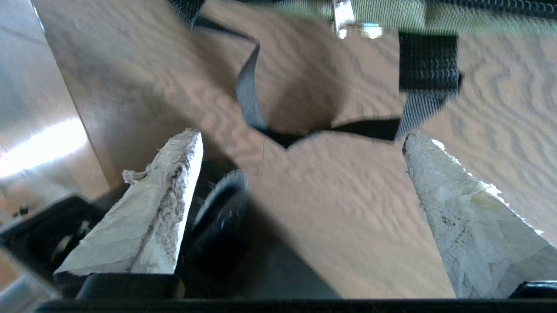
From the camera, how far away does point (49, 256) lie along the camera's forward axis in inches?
10.56

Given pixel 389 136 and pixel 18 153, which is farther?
pixel 18 153

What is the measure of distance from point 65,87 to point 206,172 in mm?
413

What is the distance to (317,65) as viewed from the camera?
0.953 ft

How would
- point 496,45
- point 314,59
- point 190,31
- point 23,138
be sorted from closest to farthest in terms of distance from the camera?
point 496,45 → point 314,59 → point 190,31 → point 23,138

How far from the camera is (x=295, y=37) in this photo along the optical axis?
28.6 centimetres

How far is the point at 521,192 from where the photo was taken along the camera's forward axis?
26.1cm

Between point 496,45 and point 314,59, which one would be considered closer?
point 496,45

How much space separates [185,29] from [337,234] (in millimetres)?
347

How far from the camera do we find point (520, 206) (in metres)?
0.268

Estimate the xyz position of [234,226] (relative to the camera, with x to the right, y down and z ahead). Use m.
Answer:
(-0.068, 0.100, 0.420)

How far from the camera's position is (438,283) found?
369 mm

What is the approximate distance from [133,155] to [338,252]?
0.458m

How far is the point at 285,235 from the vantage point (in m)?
0.479

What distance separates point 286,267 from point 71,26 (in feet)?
1.694

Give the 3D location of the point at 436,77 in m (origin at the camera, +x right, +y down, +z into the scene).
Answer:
(0.078, -0.041, 0.138)

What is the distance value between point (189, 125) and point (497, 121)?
39.1cm

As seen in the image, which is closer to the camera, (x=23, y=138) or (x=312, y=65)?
(x=312, y=65)

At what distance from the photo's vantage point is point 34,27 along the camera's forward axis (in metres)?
0.495

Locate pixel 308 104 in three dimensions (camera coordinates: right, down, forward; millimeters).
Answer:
(33, -63, 321)

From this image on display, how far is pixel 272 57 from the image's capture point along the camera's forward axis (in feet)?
1.018

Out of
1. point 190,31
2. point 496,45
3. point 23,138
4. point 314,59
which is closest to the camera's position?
point 496,45

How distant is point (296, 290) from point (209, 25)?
0.368 metres
